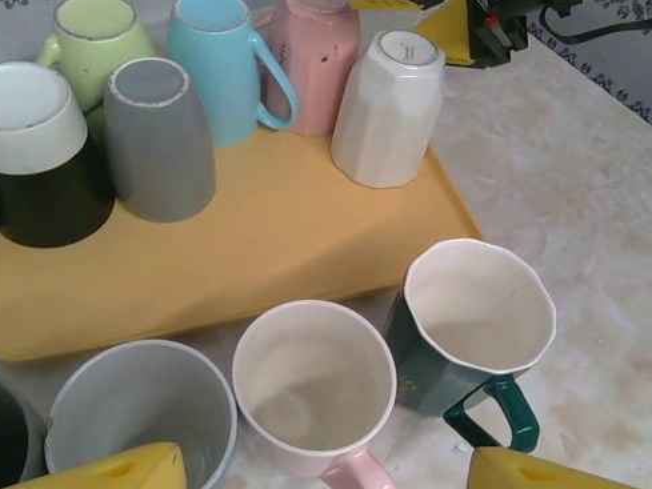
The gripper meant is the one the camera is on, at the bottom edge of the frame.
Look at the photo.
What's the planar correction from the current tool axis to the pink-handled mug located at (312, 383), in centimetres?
Move 0.9 cm to the left and 12.8 cm down.
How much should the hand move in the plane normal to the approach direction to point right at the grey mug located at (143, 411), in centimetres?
Aligning the claw with the grey mug located at (143, 411) in gripper coordinates takes 10.0 cm to the left and 11.8 cm down.
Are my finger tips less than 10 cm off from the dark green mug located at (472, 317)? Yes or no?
no
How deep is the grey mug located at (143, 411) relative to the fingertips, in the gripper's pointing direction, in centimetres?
Looks like 15.5 cm.
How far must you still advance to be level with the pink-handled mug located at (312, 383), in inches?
Roughly 7.7 in.
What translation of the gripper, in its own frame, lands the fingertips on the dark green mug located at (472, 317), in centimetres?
Measured from the fingertips in the end effector's frame, the dark green mug located at (472, 317) lies 9.3 cm to the right, 9.6 cm down and 22.1 cm forward.
